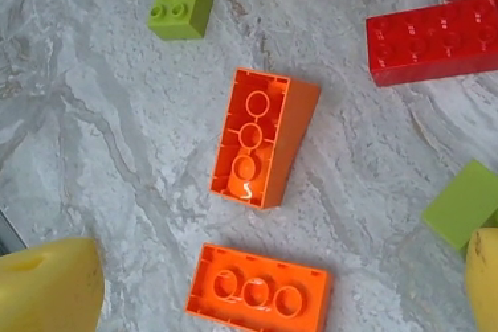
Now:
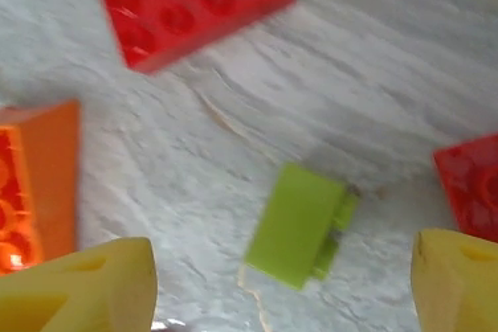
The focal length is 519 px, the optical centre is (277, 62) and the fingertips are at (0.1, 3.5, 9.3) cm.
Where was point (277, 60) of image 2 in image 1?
[479, 104]
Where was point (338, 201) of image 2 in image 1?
out of view
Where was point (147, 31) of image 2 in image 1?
[391, 51]
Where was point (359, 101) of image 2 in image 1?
out of view
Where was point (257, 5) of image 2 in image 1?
[480, 58]
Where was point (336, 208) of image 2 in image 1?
[495, 210]
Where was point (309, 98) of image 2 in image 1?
[496, 137]
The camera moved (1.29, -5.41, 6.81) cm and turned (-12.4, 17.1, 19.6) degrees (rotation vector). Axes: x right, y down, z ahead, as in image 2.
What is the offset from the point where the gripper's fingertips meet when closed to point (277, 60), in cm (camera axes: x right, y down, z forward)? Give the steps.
In image 1: (479, 104)
Lens distortion: small
With the camera's turn undone = (479, 104) rotated by (12.4, -17.1, -19.6) degrees = (302, -48)
Parallax in y = -48 − 60 = -108 px
Pixels from centre = -48 − 62 = -110 px
Depth = (focal length × move down − pixels from centre × move ahead) / parallax = (519 × (-5.41) − (-110) × 6.81) / (-108) = (-2807.79 − (-749.1)) / (-108) = -2058.69 / (-108) = 19.1 cm
Right of the camera = (x − centre x) × depth / focal length = (277 − 277) × 19.1 / 519 = 0.0 cm
Down from the camera = (y − centre y) × depth / focal length = (60 − 62) × 19.1 / 519 = -0.1 cm
From the fingertips = (right, down, depth) − fingertips = (0.0, -0.1, 19.1) − (0.1, 3.5, 9.3) = (-0.1, -3.6, 9.8) cm
Would the fingertips close on that exact spot? no
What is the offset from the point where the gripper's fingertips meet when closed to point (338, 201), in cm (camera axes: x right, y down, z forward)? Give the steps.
In image 1: out of view, so can't triangulate
Estimated depth ≈ 14.6 cm
Right of the camera = (x − centre x) × depth / focal length = (338 − 277) × 14.6 / 519 = 1.7 cm
Down from the camera = (y − centre y) × depth / focal length = (201 − 62) × 14.6 / 519 = 3.9 cm
From the fingertips = (right, down, depth) − fingertips = (1.7, 3.9, 14.6) − (0.1, 3.5, 9.3) = (1.6, 0.4, 5.3) cm
Would the fingertips close on that exact spot? no
